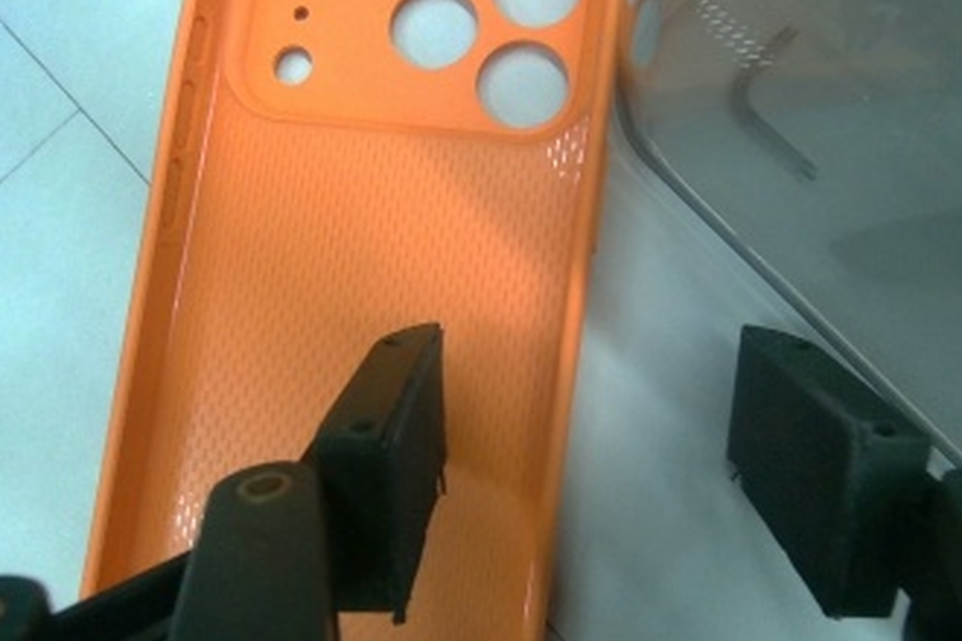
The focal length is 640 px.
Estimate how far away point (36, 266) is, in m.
0.12
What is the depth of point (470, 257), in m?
0.11
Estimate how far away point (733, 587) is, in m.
0.11
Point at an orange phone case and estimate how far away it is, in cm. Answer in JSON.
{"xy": [360, 214], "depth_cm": 11.5}
